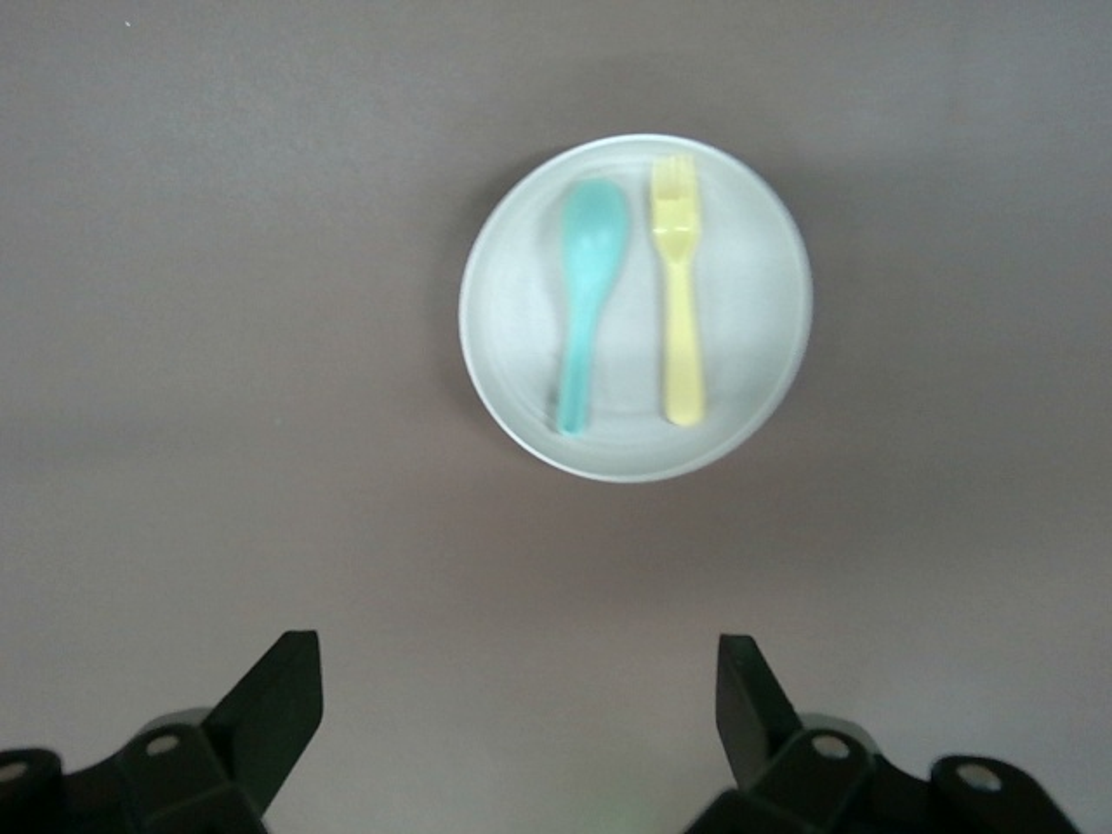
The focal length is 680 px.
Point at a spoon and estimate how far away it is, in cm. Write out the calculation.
Location: (586, 301)
Opposite edges: (588, 422), (596, 177)
Size in pixels = sqrt((596 - 588)**2 + (422 - 177)**2) = 245 px
True size ~ 14.1 cm
Depth = focal length * true size / size in pixels = 680 * 14.1 / 245 = 39.1 cm
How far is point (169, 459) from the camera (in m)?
0.399
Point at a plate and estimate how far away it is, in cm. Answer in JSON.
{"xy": [747, 259], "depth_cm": 38.5}
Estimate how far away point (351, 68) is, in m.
0.337
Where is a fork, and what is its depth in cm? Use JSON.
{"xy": [681, 296], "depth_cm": 38.8}
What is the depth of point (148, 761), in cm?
10.1
